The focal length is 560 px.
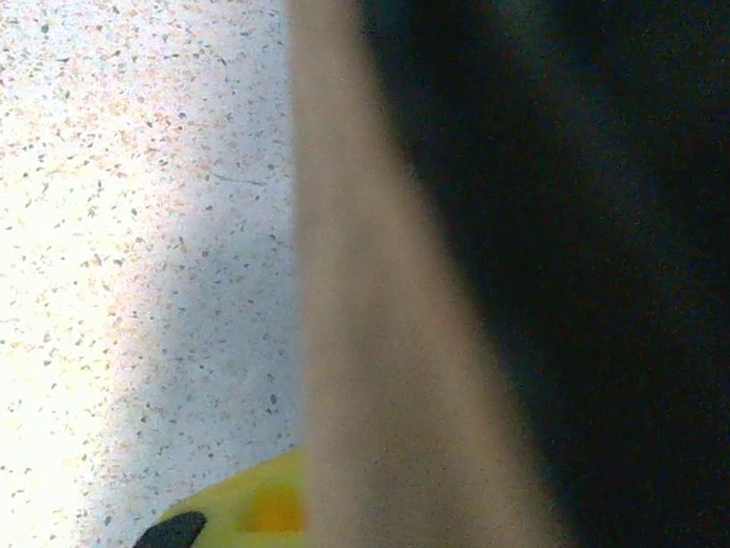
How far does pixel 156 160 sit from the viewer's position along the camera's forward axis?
0.282 m

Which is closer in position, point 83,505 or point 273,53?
point 83,505

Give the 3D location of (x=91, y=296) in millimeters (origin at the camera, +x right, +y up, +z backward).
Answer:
(-132, -11, -273)

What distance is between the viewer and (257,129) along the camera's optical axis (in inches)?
11.73

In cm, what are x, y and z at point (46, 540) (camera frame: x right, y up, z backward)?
(-14.9, -12.4, -26.8)

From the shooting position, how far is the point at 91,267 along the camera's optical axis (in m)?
0.273

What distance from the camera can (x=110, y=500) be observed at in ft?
0.909

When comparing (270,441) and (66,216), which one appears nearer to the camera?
(66,216)

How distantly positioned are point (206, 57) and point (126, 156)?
6.6 cm

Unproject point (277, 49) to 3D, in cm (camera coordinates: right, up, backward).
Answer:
(-4.8, 12.4, -30.1)

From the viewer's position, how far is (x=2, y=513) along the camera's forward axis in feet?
0.861

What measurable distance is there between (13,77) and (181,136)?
0.079 metres

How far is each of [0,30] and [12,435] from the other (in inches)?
7.45

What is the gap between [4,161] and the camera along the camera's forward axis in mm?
261

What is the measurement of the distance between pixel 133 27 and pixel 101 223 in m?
0.100

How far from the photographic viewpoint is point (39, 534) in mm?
267

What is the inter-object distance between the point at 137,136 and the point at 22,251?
77 mm

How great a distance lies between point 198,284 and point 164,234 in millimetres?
30

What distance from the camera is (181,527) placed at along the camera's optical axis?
2.56 inches

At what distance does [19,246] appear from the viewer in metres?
0.263

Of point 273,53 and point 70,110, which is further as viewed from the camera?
point 273,53
